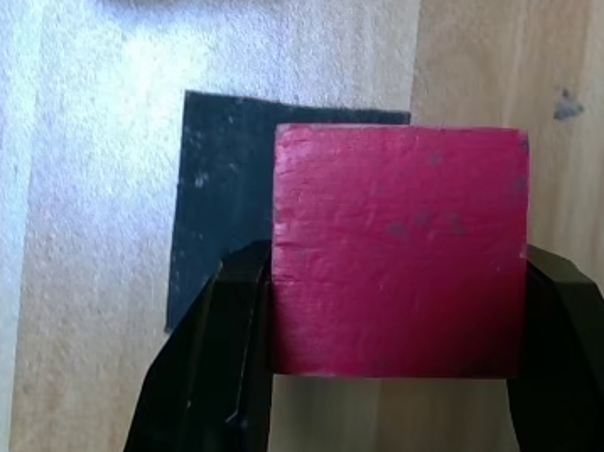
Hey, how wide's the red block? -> ~0.039 m
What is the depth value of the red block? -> ~0.103 m
